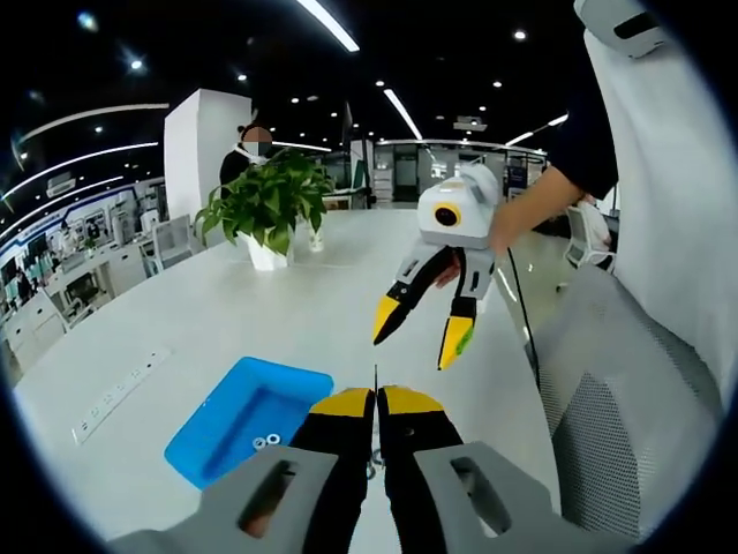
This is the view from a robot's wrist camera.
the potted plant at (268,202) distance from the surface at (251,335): 30 centimeters
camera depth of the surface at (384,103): 383 centimeters
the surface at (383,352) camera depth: 34 centimeters
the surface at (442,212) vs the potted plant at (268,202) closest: The surface at (442,212)
